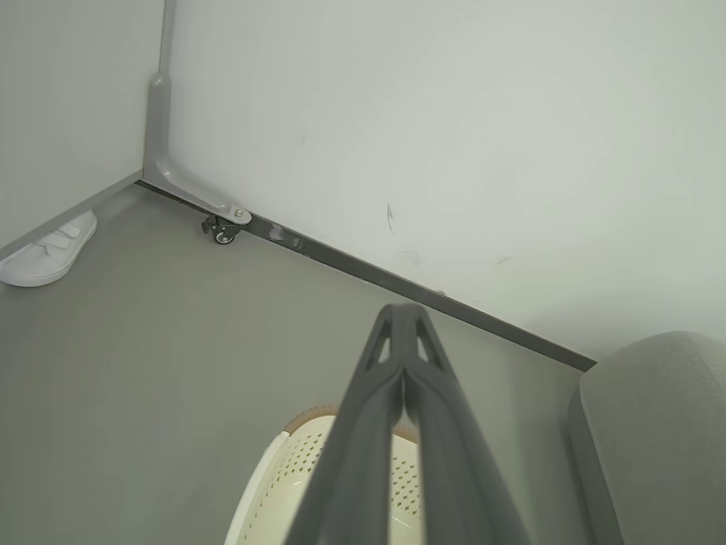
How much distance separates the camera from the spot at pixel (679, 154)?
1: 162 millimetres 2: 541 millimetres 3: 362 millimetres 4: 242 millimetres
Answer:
2
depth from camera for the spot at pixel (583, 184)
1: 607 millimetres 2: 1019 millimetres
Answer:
1
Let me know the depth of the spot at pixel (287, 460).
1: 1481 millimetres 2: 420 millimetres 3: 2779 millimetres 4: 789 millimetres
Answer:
2
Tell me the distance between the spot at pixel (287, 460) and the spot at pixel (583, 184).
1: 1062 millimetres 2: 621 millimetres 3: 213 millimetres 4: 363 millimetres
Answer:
2
